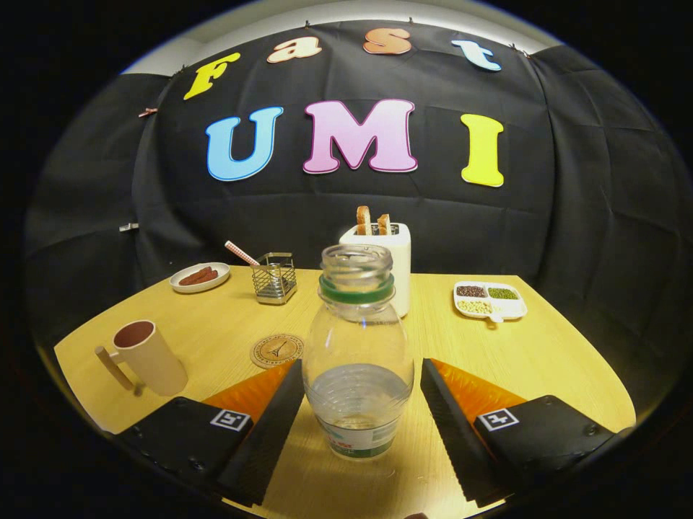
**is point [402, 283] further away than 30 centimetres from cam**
Yes

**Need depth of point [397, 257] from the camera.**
36.0 centimetres

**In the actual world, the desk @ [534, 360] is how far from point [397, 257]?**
28.7 centimetres

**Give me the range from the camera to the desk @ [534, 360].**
23.0 centimetres

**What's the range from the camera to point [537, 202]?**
58.8 centimetres

